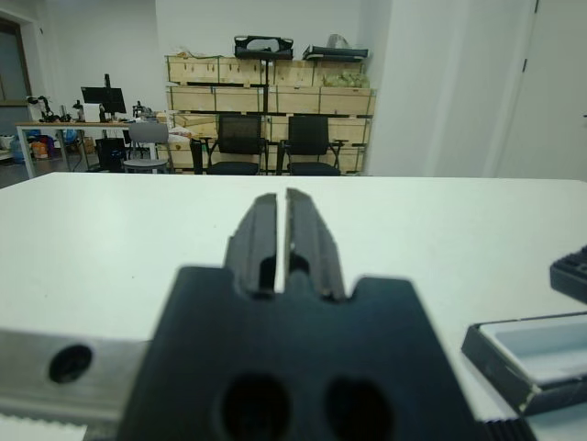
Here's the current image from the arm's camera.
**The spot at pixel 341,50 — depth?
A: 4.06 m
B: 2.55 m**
B

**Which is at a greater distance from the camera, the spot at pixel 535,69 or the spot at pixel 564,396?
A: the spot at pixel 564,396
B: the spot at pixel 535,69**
B

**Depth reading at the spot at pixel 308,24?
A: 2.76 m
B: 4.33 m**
A

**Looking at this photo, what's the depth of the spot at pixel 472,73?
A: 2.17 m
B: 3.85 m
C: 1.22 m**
A

